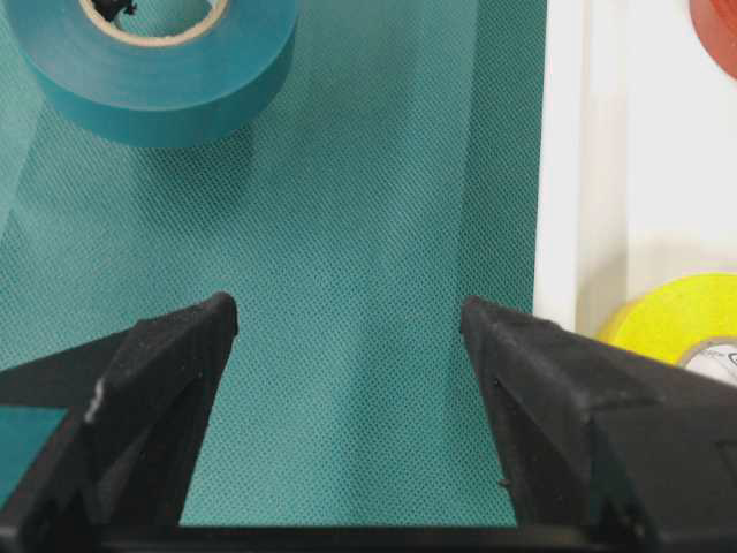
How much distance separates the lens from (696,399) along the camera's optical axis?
92 mm

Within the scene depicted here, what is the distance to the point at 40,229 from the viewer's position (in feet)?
0.72

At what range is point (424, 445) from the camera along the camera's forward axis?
217mm

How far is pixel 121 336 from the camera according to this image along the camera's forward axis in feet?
0.39

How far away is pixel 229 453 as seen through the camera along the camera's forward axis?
0.21m

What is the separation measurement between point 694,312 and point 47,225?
0.619 feet

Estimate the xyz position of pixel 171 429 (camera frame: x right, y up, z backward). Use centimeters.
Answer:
(-3.3, -2.4, -12.7)

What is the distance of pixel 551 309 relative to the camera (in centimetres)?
18.4

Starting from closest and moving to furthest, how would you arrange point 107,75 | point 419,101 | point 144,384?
point 144,384
point 107,75
point 419,101

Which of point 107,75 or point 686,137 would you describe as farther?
point 686,137

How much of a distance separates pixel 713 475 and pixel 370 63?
7.51 inches

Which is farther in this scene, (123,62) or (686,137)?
(686,137)

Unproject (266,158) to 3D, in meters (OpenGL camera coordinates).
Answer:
(-0.030, 0.040, -0.232)

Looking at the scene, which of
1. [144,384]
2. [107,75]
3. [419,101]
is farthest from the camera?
[419,101]

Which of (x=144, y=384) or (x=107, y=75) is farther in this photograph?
(x=107, y=75)

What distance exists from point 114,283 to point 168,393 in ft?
0.36

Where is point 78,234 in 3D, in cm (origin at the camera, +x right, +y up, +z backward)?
(-8.4, 1.6, -22.0)

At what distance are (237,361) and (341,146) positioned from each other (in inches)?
2.91

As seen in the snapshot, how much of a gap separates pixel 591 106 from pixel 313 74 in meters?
0.09

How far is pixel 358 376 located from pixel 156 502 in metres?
0.11

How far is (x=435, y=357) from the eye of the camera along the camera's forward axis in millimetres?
223

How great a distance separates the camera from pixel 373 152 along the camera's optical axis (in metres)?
0.24

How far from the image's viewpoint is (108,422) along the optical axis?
9.5cm
